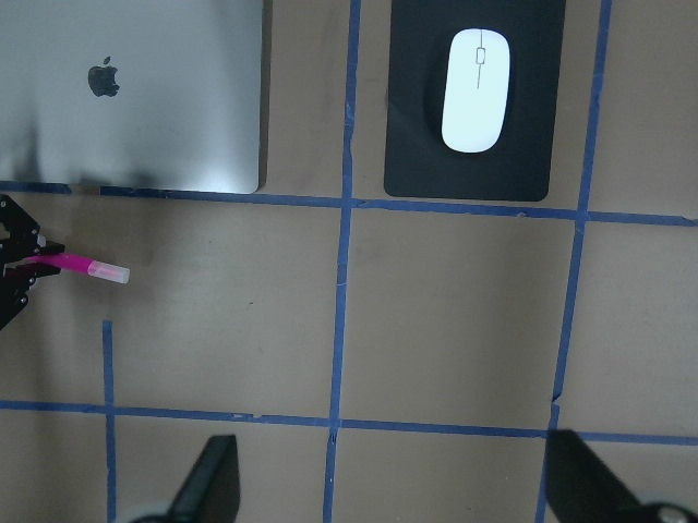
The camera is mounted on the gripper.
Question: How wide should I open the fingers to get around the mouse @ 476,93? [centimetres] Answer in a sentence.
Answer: The mouse @ 476,93 has a width of 5.9 cm.

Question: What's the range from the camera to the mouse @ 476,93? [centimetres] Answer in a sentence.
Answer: In camera coordinates, the mouse @ 476,93 has a depth of 47.4 cm.

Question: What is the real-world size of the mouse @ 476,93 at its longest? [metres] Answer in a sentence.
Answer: In real life, the mouse @ 476,93 is about 0.113 m long.

